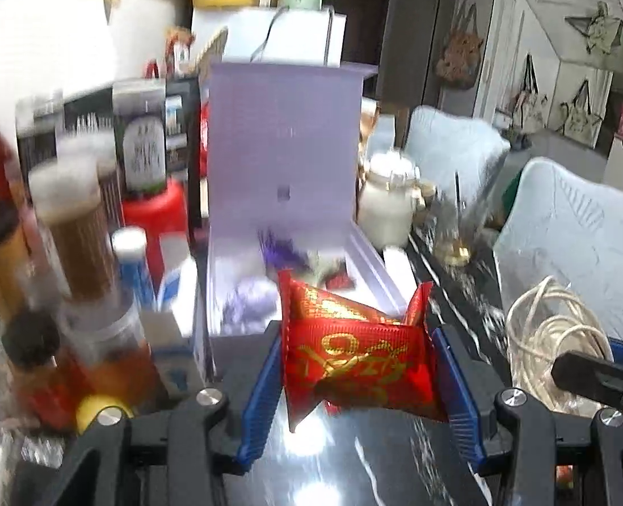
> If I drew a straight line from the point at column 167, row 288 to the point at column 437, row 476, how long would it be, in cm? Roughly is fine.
31 cm.
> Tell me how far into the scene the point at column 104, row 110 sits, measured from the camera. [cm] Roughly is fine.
35 cm.
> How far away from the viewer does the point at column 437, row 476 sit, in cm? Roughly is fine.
25 cm.
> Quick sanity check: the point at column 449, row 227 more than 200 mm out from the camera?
Yep.
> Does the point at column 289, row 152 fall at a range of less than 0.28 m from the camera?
Nope.
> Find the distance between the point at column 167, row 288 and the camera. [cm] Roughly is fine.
34 cm.
